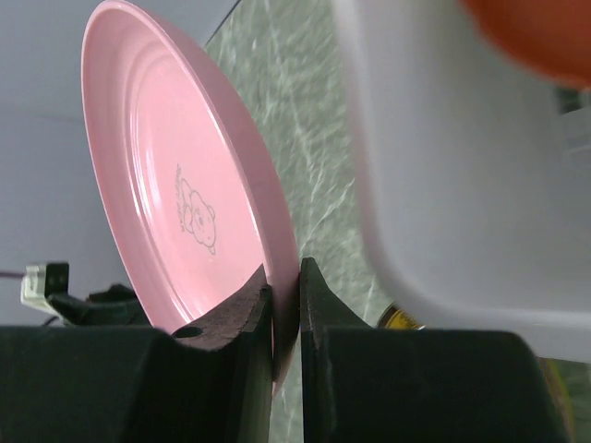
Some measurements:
Between the point at (x=219, y=34) and the point at (x=171, y=313), the one that lies farther from the camera is the point at (x=219, y=34).
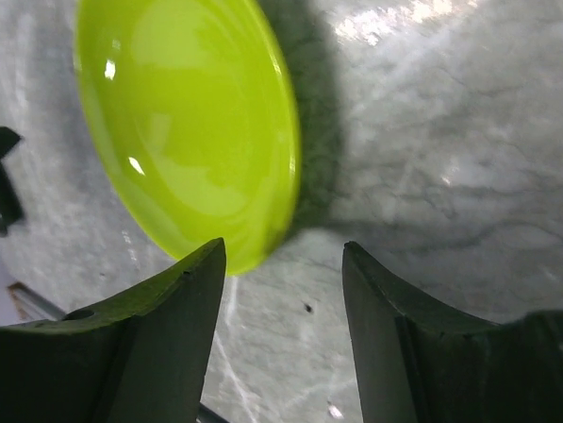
Between the point at (x=465, y=314) and the point at (x=437, y=259), the one that lies farther from the camera is the point at (x=437, y=259).
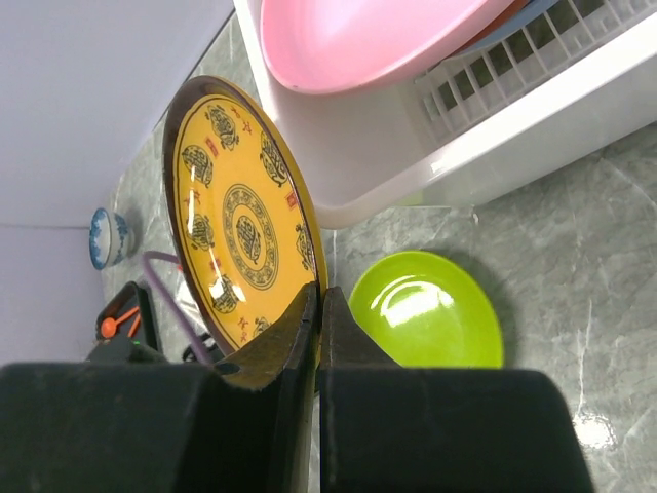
Between the point at (x=29, y=177) and the point at (x=634, y=235), the one that lies farther from the camera is the point at (x=29, y=177).
